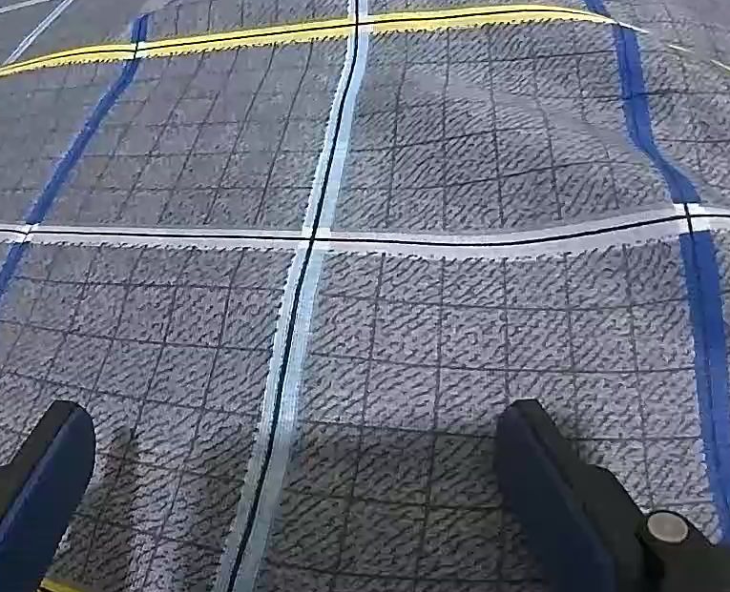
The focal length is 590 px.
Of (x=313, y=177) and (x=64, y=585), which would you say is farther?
(x=313, y=177)

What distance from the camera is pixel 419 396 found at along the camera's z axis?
0.133 metres

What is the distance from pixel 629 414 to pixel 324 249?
0.090m

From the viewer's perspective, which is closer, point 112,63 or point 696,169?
point 696,169

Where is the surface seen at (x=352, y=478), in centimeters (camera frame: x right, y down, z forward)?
(-0.2, 3.9, 12.3)

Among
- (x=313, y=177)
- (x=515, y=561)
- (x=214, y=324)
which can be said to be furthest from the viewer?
(x=313, y=177)

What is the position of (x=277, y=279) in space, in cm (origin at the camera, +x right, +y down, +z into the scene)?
(-2.3, -0.4, 15.5)

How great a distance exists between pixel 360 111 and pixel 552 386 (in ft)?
0.378

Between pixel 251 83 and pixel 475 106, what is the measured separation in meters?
0.089

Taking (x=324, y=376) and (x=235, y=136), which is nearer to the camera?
(x=324, y=376)

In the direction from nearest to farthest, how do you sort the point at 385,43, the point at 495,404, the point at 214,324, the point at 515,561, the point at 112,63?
1. the point at 515,561
2. the point at 495,404
3. the point at 214,324
4. the point at 385,43
5. the point at 112,63

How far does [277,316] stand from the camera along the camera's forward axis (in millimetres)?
149

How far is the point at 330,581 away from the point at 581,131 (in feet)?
0.461

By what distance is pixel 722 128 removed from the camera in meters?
0.162

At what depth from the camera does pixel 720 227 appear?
128 mm

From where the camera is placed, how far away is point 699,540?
70mm

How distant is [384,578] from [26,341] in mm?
120

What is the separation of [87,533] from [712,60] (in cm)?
26.7

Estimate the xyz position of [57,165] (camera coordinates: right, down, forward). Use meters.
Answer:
(-0.118, -0.050, 0.200)

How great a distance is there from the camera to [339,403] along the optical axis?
0.133 meters

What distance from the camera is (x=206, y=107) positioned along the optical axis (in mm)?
208

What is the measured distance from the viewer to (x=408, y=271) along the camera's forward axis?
0.153 metres

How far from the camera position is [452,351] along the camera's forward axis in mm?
138
